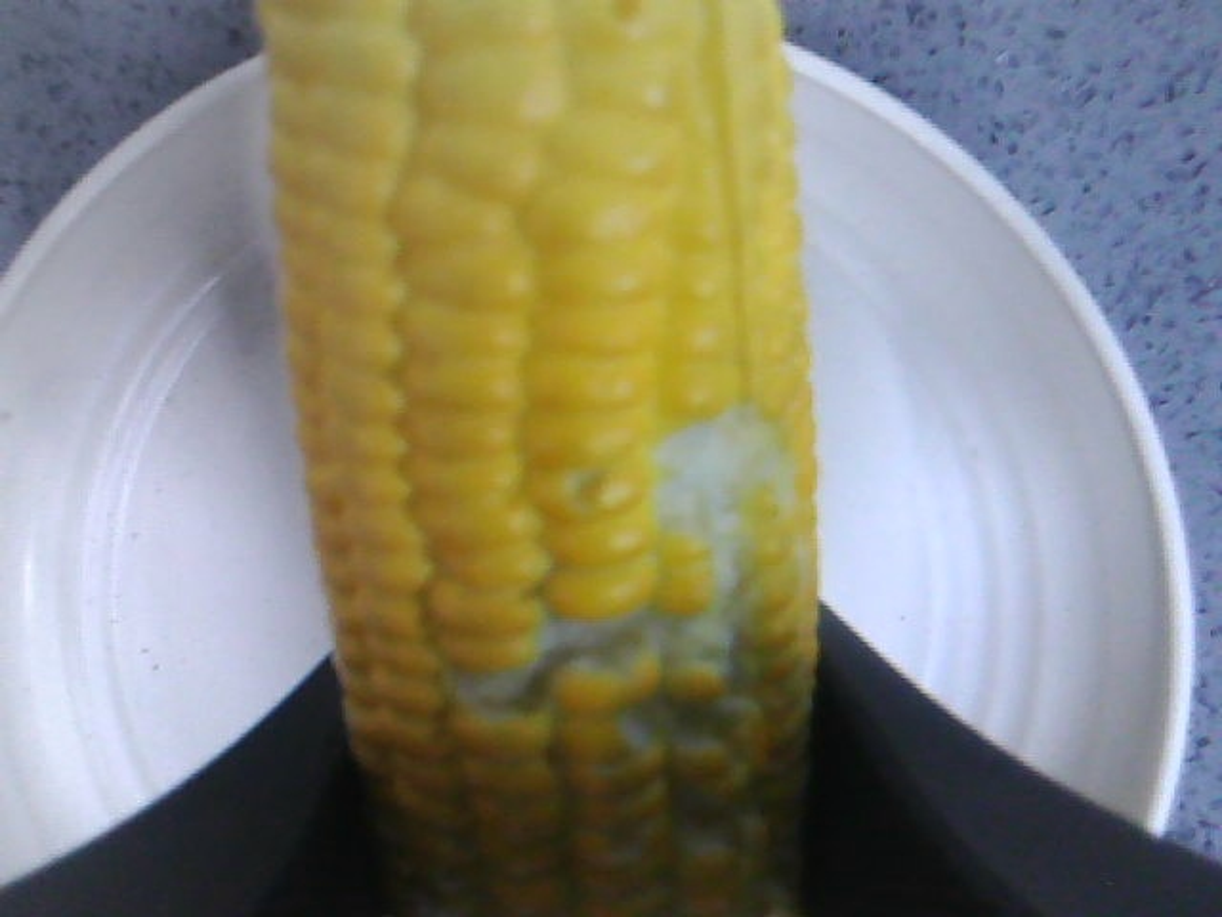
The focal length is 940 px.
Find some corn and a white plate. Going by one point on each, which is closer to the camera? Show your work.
Corn: at (541, 291), depth ≈ 7.4 cm
White plate: at (1003, 543), depth ≈ 15.5 cm
Compare the depths: 7.4 < 15.5
Answer: corn
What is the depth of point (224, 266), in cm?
15.6
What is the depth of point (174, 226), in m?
0.150
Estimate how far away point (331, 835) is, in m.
0.074
